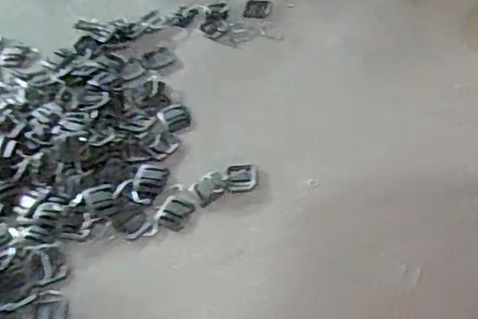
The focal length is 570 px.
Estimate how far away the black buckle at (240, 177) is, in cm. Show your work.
Opposite edges: (225, 179), (258, 178)
True size ≈ 3.3 cm
Apparent size = √((258 - 225)² + (179 - 178)²) = 33 px
Depth = focal length · true size / apparent size = 570 · 3.3 / 33 = 57.0 cm
